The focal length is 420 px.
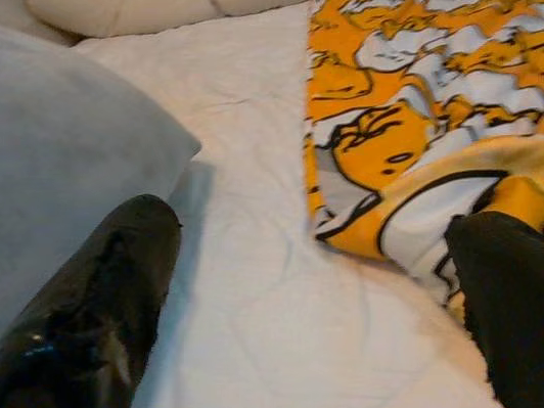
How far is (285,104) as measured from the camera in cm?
55.1

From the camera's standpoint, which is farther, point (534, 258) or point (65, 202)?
point (65, 202)

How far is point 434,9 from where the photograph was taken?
73.0 cm

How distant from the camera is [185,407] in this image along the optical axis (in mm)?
250

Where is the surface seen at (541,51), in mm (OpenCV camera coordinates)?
(343, -194, 509)

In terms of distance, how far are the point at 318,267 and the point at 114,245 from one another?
0.816 ft

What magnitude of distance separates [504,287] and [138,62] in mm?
883

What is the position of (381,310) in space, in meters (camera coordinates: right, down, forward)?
(0.070, 0.068, 0.268)

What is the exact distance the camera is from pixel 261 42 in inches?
31.55

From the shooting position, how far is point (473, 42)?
0.57 meters

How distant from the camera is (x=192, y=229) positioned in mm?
381

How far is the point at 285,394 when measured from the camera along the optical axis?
0.24 m

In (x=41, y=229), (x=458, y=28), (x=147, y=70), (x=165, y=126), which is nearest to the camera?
(x=41, y=229)

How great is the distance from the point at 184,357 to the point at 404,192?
7.21 inches

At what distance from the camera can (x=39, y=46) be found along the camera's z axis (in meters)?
0.30

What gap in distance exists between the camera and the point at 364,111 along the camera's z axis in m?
0.44

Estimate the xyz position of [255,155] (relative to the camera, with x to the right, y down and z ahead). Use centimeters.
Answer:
(-1.9, -5.4, 46.2)

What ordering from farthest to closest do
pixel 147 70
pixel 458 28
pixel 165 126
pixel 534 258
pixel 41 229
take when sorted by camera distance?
pixel 147 70
pixel 458 28
pixel 165 126
pixel 41 229
pixel 534 258

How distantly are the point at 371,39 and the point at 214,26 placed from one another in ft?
1.49

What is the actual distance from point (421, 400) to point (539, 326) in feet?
0.58

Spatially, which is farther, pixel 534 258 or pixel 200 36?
pixel 200 36

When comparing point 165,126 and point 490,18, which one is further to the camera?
point 490,18

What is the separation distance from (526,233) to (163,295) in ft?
0.25
